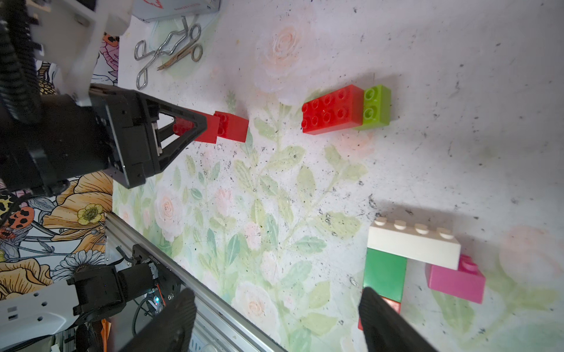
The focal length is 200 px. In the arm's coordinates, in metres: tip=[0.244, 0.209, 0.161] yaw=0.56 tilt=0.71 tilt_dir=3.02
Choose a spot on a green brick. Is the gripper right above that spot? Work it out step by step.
Green brick: pixel (384, 269)
Going straight down, the gripper lands at: (352, 227)
Gap right in the picture: about 0.035 m
Gap up in the picture: about -0.023 m
Picture right, in the arm's axes = (cos(yaw), sin(yaw)) = (cos(0.56), sin(0.56)) = (0.847, 0.531)
Picture up, in the arm's axes = (-sin(yaw), cos(yaw)) = (-0.531, 0.847)
Move = gap right * picture right + gap up * picture up = 0.035 * (0.847, 0.531) + (-0.023) * (-0.531, 0.847) = (0.042, -0.001) m
New position = tip + move = (0.244, 0.209) + (0.042, -0.001) = (0.286, 0.208) m
Length of the move = sqrt(0.042^2 + (-0.001)^2) = 0.042 m
Lined up (within 0.02 m)? 0.042 >= 0.02, so no
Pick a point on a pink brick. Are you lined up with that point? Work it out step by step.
Pink brick: pixel (463, 282)
Going straight down, the gripper lands at: (352, 227)
Gap right in the picture: about 0.087 m
Gap up in the picture: about -0.020 m
Picture right, in the arm's axes = (cos(yaw), sin(yaw)) = (cos(0.56), sin(0.56)) = (0.847, 0.531)
Picture up, in the arm's axes = (-sin(yaw), cos(yaw)) = (-0.531, 0.847)
Move = gap right * picture right + gap up * picture up = 0.087 * (0.847, 0.531) + (-0.020) * (-0.531, 0.847) = (0.084, 0.029) m
New position = tip + move = (0.244, 0.209) + (0.084, 0.029) = (0.328, 0.238) m
Length of the move = sqrt(0.084^2 + 0.029^2) = 0.089 m
Lined up (within 0.02 m)? 0.089 >= 0.02, so no
